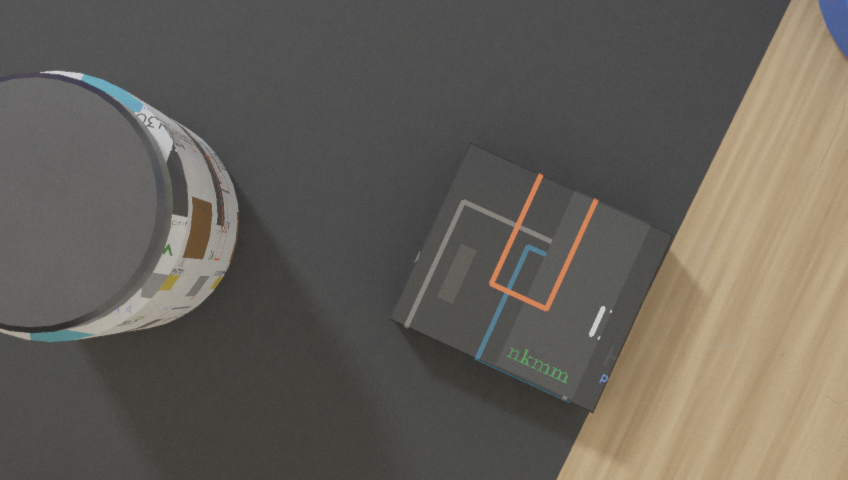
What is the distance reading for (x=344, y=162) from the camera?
1.617ft

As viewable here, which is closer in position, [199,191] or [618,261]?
[199,191]

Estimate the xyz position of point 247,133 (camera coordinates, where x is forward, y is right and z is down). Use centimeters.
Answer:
(49.4, -7.3, -4.4)

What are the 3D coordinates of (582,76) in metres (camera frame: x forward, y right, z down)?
(0.493, 0.065, -0.067)

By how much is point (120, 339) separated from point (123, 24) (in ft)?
0.43

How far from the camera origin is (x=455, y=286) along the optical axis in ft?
1.52

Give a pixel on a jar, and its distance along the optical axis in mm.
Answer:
(104, 211), 369 mm

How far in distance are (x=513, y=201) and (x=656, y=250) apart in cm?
5.8

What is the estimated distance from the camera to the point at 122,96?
38.8cm

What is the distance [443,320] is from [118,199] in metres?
0.14

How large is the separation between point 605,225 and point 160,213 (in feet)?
0.58

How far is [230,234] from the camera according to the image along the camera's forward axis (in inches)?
18.49

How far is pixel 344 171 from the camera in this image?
493 mm

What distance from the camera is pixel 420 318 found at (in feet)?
1.51

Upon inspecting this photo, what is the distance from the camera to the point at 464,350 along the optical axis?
0.46 m

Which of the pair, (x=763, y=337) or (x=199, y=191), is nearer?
(x=199, y=191)

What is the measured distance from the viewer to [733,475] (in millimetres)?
487

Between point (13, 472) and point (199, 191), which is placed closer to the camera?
point (199, 191)
